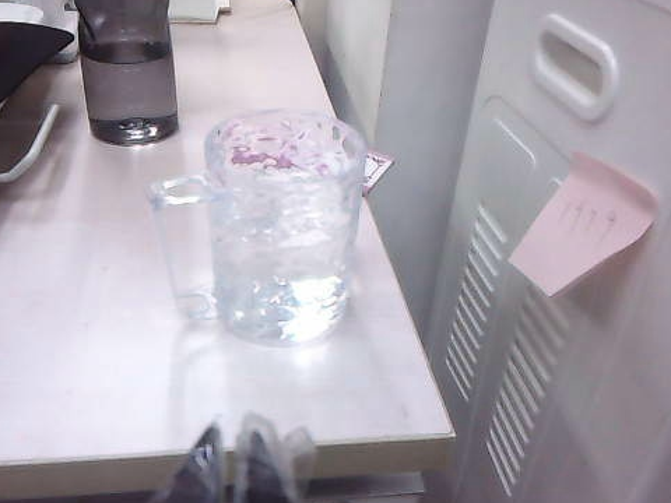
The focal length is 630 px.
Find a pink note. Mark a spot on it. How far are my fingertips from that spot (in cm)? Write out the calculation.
Where the fingertips would meet: at (227, 442), depth ≈ 9.5 cm
Pink note: at (600, 213), depth ≈ 33.5 cm
Ahead = object depth - fingertip depth = 33.5 - 9.5 = 24.0 cm
Right of the fingertips ≈ 17.2 cm
Down from the fingertips ≈ -2.5 cm
Total distance = √(ahead² + right² + down²) = √(24.0² + 17.2² + (-2.5)²) = 29.6 cm
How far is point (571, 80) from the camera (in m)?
0.37
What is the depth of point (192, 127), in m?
0.54
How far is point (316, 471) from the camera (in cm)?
28.6
